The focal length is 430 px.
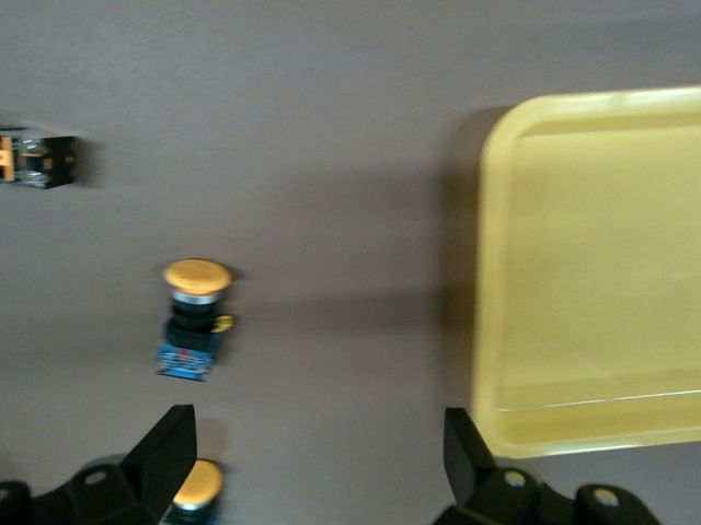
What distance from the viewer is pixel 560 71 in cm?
26.6

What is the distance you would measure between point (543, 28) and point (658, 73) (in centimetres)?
8.4

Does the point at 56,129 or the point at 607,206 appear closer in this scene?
the point at 56,129

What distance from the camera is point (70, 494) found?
0.100 metres

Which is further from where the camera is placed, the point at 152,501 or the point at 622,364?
the point at 622,364

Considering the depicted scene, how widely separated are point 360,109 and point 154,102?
4.99 inches

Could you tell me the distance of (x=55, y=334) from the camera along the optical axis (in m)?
0.302

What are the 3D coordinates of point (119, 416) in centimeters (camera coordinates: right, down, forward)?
(-18.2, 11.9, 32.7)

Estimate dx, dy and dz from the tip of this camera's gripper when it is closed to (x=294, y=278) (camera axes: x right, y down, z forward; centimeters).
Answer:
(-3.1, -5.0, 13.6)

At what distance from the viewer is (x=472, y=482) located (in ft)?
0.378

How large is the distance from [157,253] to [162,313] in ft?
0.148

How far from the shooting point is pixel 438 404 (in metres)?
0.341

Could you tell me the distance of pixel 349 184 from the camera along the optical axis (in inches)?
11.07

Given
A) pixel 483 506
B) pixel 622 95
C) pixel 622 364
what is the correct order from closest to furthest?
pixel 483 506 → pixel 622 95 → pixel 622 364

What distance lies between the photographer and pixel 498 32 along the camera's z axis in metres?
0.257

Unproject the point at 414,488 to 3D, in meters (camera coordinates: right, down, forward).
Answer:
(0.054, 0.196, 0.368)

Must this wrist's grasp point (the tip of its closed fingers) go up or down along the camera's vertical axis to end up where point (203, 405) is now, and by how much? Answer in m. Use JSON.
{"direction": "down", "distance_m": 0.050}

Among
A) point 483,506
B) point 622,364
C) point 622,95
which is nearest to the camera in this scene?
point 483,506

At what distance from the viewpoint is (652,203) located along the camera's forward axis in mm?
298

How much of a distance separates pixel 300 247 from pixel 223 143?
0.083 metres

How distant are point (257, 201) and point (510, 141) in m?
0.162

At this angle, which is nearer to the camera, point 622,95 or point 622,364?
point 622,95

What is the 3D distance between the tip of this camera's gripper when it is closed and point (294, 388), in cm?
17.3

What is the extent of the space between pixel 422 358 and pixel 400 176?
0.140 m

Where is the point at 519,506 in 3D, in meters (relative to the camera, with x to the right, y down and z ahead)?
(0.037, 0.055, 0.095)

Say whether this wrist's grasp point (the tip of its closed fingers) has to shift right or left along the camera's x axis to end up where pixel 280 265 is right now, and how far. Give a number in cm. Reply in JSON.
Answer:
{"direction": "left", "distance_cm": 4.0}

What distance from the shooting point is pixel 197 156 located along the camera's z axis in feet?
0.885
